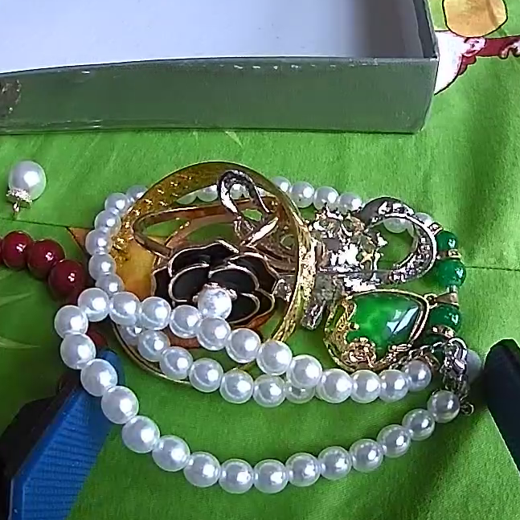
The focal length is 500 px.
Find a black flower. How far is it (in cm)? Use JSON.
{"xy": [214, 262], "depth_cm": 11.2}
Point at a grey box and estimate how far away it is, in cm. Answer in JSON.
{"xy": [277, 15], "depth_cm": 21.5}
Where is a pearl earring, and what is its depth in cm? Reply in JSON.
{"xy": [27, 179], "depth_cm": 14.7}
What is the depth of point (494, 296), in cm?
13.0
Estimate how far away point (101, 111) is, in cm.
16.5
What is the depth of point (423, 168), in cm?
15.9
